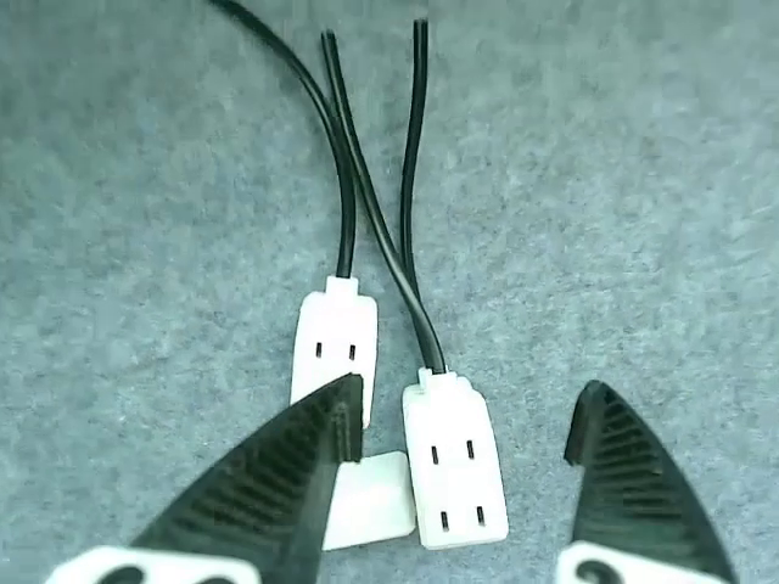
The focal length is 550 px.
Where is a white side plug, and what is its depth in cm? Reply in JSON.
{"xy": [450, 437], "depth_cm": 20.2}
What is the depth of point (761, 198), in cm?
21.2
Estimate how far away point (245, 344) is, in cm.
21.5
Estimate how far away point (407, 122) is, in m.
0.205
